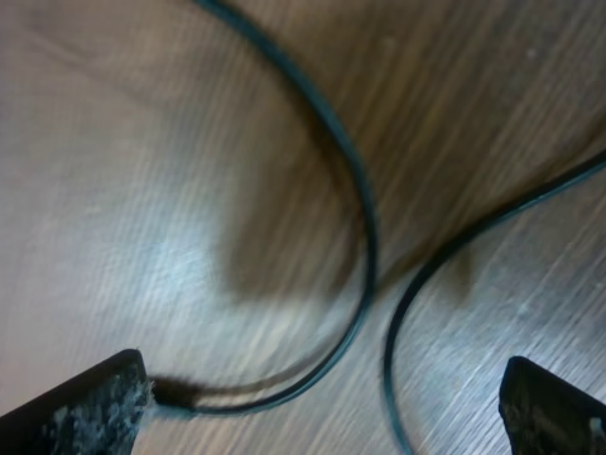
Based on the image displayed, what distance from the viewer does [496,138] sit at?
9.8 cm

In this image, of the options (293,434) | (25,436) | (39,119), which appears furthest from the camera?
(293,434)

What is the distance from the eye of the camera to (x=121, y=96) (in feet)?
0.366

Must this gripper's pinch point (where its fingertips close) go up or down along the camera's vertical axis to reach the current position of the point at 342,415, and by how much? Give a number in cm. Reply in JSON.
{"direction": "down", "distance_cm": 2.8}

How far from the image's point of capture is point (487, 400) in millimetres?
123

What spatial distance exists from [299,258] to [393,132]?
0.143 feet

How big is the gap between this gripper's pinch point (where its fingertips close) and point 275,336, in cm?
3.6

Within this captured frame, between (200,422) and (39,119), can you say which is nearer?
(39,119)

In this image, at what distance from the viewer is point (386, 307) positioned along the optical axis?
4.66 inches

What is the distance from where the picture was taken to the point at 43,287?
138mm

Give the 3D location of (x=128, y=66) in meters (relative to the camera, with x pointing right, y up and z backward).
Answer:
(-0.045, 0.042, -0.109)

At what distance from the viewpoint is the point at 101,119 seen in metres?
0.115

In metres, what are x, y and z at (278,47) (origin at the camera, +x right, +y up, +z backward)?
(-0.006, 0.044, -0.100)

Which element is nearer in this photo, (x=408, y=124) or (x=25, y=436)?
(x=25, y=436)

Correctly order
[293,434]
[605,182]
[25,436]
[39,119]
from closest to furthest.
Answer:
[25,436] → [605,182] → [39,119] → [293,434]

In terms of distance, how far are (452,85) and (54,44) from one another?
0.102 meters

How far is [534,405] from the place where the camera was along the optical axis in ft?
0.257

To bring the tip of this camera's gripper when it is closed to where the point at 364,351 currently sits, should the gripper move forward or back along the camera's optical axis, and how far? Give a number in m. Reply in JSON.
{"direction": "forward", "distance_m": 0.030}

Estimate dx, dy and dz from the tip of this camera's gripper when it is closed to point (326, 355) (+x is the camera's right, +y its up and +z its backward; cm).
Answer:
(0.2, -0.6, -3.2)

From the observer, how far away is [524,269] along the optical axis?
0.352 feet

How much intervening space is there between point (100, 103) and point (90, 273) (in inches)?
2.09

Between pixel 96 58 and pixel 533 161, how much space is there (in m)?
0.115

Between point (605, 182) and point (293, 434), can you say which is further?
point (293, 434)

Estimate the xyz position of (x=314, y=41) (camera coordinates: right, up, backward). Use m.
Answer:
(0.003, 0.045, -0.098)

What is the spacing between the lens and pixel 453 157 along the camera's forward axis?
10.1cm

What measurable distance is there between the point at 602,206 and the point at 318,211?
0.073m
